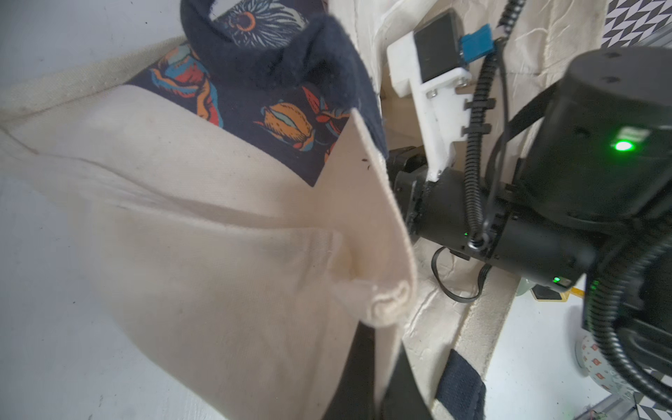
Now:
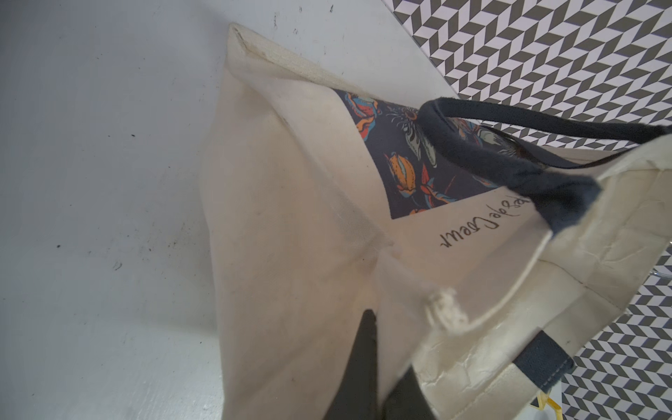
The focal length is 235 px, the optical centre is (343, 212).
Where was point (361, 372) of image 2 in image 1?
on the gripper
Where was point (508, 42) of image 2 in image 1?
out of view
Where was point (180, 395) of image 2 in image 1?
[79, 339]
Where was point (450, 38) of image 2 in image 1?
out of view
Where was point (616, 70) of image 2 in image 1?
out of view
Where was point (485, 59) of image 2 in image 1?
out of view
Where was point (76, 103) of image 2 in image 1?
out of view
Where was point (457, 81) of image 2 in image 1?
out of view
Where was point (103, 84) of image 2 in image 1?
out of view
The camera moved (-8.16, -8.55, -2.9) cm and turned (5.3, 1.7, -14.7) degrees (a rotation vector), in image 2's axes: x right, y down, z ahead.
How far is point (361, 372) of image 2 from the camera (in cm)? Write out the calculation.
Same point in image 1: it moves with the camera, so can't triangulate
Estimated depth ≈ 6.3 cm
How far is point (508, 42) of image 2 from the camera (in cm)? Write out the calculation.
Same point in image 1: out of view, so can't triangulate
Estimated depth ≈ 40.7 cm
